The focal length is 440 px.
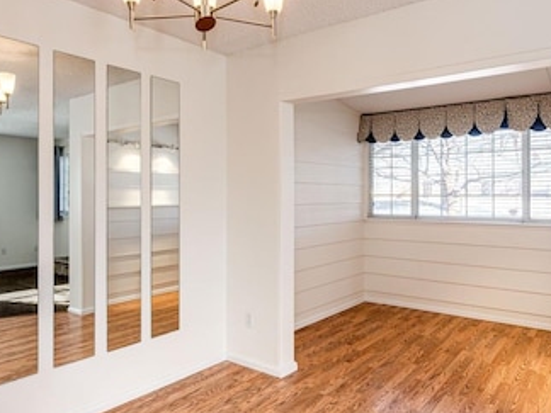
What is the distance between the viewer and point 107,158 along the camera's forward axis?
2996mm

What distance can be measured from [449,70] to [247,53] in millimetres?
1728

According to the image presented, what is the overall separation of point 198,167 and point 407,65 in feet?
5.85

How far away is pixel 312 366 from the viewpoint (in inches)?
142

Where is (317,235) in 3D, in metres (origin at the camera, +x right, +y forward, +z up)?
(0.49, 4.90, -0.31)

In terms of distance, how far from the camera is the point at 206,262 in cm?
365

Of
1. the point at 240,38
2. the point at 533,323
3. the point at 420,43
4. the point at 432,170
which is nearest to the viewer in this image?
the point at 420,43

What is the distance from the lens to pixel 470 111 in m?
4.73

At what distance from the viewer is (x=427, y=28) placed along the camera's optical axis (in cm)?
263

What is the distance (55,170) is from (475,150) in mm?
4257

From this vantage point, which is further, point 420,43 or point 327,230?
point 327,230

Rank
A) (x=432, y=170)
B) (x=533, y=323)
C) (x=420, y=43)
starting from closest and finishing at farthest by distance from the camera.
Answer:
1. (x=420, y=43)
2. (x=533, y=323)
3. (x=432, y=170)

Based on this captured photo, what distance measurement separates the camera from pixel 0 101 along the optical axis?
2493 mm

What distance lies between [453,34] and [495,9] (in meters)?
0.26

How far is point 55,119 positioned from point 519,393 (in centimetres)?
355

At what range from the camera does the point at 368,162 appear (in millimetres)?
5698

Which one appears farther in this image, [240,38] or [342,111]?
[342,111]

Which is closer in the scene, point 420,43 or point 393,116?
point 420,43

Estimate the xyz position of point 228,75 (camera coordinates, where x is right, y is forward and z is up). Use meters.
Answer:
(-0.39, 3.77, 1.13)

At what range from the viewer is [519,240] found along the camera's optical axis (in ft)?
14.8

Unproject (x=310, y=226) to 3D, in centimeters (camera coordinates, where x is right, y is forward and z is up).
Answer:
(40, 480, -21)

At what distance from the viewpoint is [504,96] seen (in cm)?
452

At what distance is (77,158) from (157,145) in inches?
24.0
